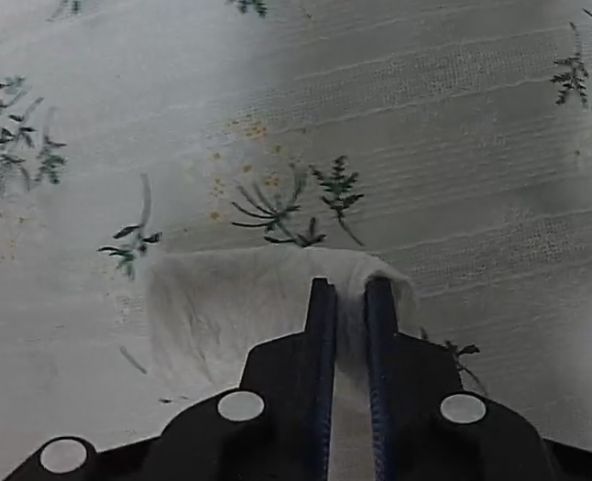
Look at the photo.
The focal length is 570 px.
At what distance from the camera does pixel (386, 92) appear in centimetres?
around 15 cm
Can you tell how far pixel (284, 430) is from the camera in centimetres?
around 8 cm
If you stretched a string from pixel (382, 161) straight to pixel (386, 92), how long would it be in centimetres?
around 2 cm
